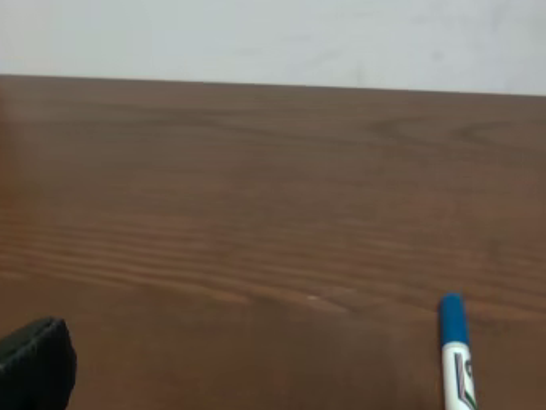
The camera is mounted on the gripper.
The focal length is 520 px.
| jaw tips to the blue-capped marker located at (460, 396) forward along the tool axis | 10.5 centimetres. |
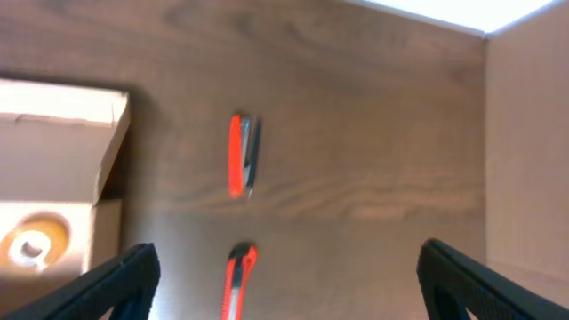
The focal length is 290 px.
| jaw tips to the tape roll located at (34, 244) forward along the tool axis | 18.0 centimetres. |
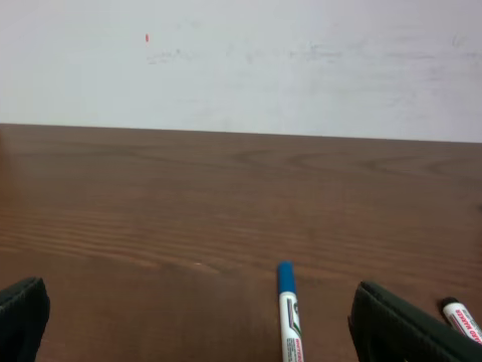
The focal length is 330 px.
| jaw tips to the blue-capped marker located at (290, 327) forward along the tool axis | 10.4 centimetres. |
